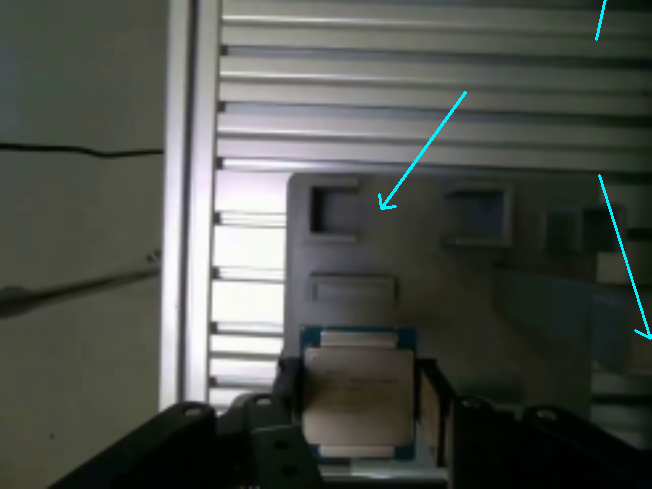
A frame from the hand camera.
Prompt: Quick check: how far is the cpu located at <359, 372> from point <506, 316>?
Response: 17.0cm

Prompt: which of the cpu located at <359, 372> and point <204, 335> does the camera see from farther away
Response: I think point <204, 335>.

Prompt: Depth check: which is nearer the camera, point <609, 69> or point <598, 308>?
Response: It's point <598, 308>.

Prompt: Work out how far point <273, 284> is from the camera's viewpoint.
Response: The camera is 28.9cm from point <273, 284>.

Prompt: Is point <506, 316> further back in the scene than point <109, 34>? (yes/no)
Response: no

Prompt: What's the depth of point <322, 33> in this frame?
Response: Maybe 28.2cm.

